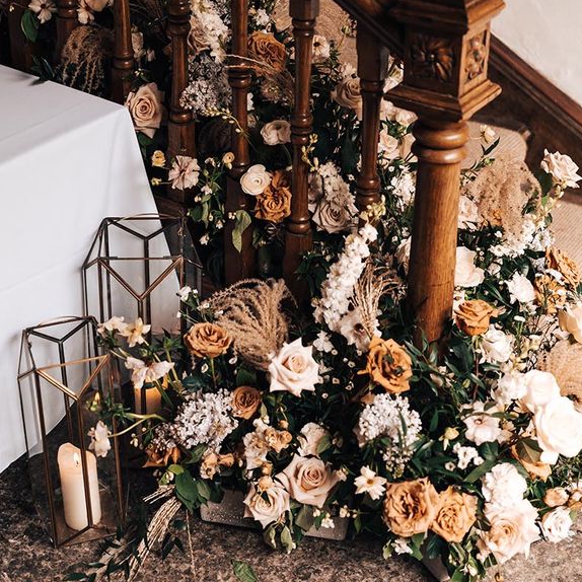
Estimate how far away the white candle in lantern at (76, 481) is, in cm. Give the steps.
Edge pixels: (71, 443), (80, 531)
True size ≈ 16.8 cm
Size in pixels = sqrt((80 - 71)^2 + (531 - 443)^2) = 88 px
Focal length ≈ 1040 px
Depth = focal length * true size / size in pixels = 1040 * 16.8 / 88 = 198.5 cm
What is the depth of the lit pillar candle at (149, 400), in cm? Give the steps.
Edge pixels: (133, 400), (161, 400)
True size ≈ 5.6 cm
Size in pixels = 161 - 133 = 28 px
Depth = focal length * true size / size in pixels = 1040 * 5.6 / 28 = 208.0 cm
